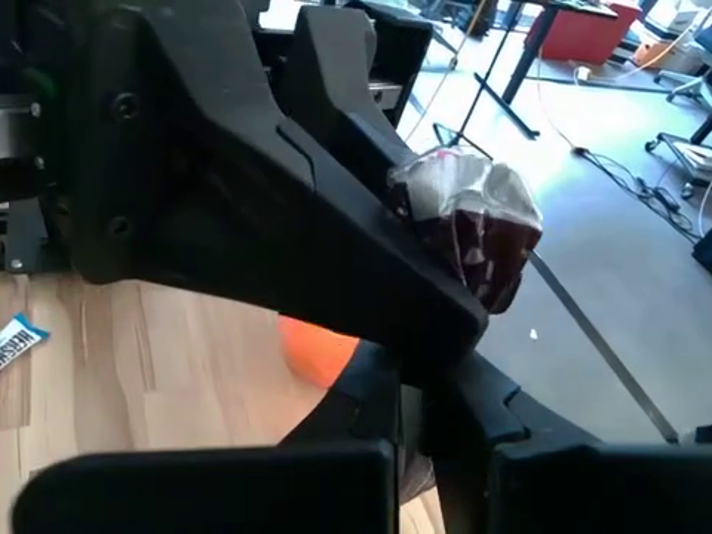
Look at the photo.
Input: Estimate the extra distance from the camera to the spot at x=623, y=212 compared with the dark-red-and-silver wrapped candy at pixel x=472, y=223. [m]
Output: ~2.60 meters
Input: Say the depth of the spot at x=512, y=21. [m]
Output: ~3.38 meters
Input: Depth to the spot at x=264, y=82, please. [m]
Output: ~0.09 meters
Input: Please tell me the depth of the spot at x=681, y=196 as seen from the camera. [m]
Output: ~2.96 meters
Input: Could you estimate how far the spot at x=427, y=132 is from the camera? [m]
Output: ~2.73 meters
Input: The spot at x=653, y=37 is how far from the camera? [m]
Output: ~4.59 meters
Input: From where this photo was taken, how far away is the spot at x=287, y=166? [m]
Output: ~0.08 meters
